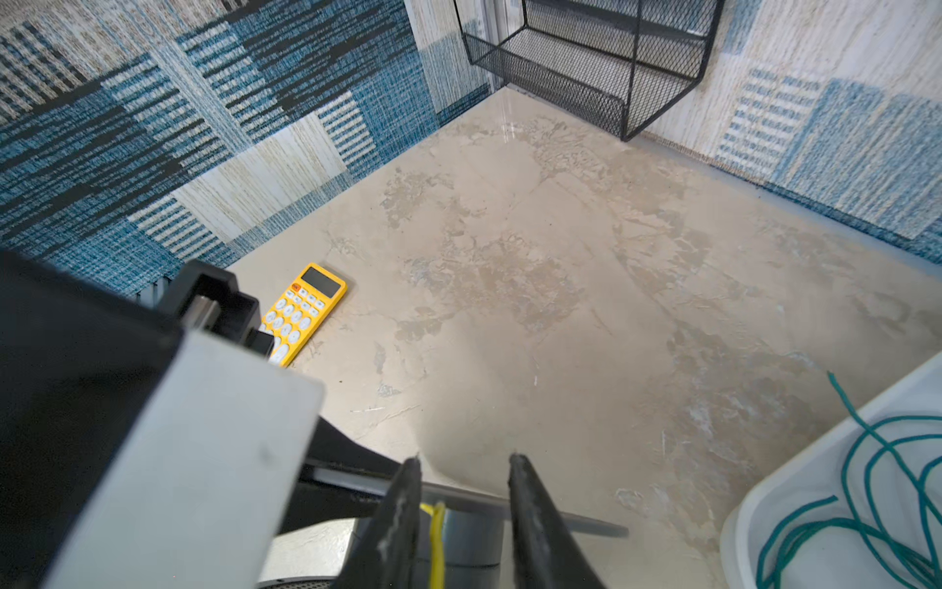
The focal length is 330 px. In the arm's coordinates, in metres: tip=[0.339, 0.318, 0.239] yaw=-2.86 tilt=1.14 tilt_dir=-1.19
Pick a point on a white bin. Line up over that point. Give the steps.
White bin: pixel (835, 561)
Going straight down, the gripper lands at: (523, 534)
Offset right in the image ≈ 0.202 m
Offset up in the image ≈ -0.019 m
Image right, in the arm's axes = (cos(yaw), sin(yaw)) = (cos(-2.86), sin(-2.86)) = (-0.961, -0.278)
Image up, in the arm's axes = (-sin(yaw), cos(yaw)) = (0.278, -0.961)
Move = offset right × image right + offset up × image up = 0.202 × (-0.961, -0.278) + (-0.019) × (0.278, -0.961) = (-0.199, -0.038) m
Goal = tip + move = (0.339, 0.318) + (-0.199, -0.038) = (0.140, 0.280) m
Distance to move = √((-0.199)² + (-0.038)²) = 0.203 m
Lined up before moving (within 0.02 m)? 0.203 ≥ 0.02, so no
